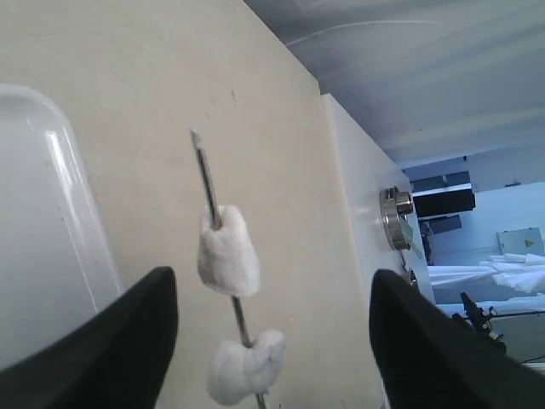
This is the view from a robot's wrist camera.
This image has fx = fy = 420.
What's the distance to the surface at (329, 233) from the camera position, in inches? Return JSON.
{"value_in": 31.0}

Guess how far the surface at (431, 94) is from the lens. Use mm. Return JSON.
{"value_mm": 1370}

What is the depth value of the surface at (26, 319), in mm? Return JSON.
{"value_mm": 225}

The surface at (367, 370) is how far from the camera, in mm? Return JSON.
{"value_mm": 804}

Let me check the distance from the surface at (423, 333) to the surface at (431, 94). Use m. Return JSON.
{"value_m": 1.413}

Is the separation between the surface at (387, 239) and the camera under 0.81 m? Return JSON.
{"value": false}

